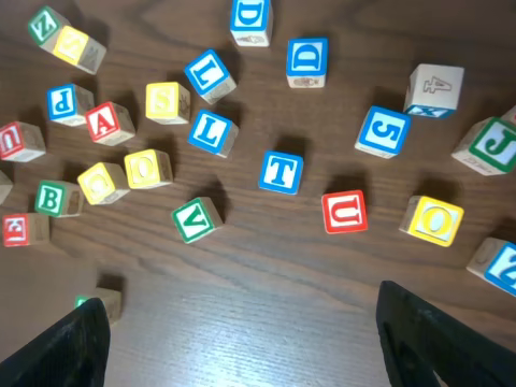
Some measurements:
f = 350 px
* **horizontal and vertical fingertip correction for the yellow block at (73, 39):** 5.8 inches left and 2.6 inches up.
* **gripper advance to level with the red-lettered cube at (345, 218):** 6.3 inches.
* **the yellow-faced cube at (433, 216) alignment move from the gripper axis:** 5.7 inches right and 1.9 inches down.
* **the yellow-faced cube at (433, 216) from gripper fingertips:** 8.4 inches.
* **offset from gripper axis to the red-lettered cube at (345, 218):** 3.4 inches right and 2.2 inches down.
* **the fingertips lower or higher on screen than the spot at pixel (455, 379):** Higher.
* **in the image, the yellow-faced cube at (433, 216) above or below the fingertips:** Above.
